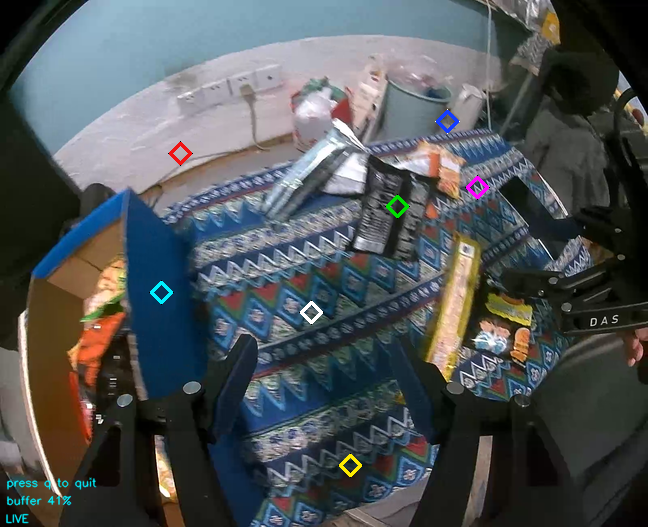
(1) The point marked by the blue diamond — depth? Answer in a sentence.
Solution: I'd say 90.4 cm.
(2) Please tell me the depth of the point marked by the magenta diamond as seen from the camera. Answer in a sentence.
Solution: I'd say 32.8 cm.
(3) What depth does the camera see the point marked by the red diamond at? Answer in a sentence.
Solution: The depth is 70.5 cm.
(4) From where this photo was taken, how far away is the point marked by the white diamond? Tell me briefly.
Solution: Maybe 24.6 cm.
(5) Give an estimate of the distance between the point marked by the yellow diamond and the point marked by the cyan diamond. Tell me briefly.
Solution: Best guess: 22.4 cm.
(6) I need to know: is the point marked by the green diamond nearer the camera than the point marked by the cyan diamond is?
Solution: no
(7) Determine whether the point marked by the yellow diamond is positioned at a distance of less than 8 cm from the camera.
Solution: no
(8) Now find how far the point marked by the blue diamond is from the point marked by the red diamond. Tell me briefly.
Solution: Around 115.2 cm, point to point.
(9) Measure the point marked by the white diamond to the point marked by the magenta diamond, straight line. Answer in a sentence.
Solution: I'd say 32.6 cm.
